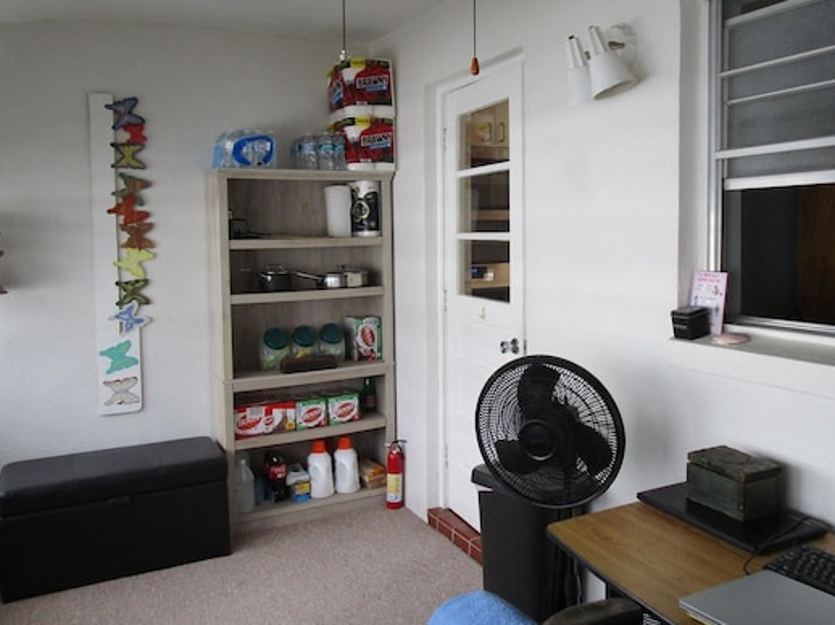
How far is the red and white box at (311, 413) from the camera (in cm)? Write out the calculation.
Endpoints: (311, 397), (310, 428)
Actual size ≈ 16.0 cm
Apparent size = √((311 − 310)² + (428 − 397)²) = 31 px
Focal length ≈ 690 px
Depth = focal length × actual size / apparent size = 690 × 16.0 / 31 = 356.1 cm
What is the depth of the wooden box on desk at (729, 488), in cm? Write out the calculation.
Endpoints: (686, 470), (785, 499)
Actual size ≈ 24.6 cm
Apparent size = √((785 − 686)² + (499 − 470)²) = 103 px
Depth = focal length × actual size / apparent size = 690 × 24.6 / 103 = 164.8 cm
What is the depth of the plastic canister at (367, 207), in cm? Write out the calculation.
Endpoints: (364, 179), (366, 235)
Actual size ≈ 29.3 cm
Apparent size = √((366 − 364)² + (235 − 179)²) = 56 px
Depth = focal length × actual size / apparent size = 690 × 29.3 / 56 = 361.0 cm
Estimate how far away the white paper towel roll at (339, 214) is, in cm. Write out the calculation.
Endpoints: (337, 184), (339, 237)
Actual size ≈ 27.5 cm
Apparent size = √((339 − 337)² + (237 − 184)²) = 53 px
Depth = focal length × actual size / apparent size = 690 × 27.5 / 53 = 358.0 cm
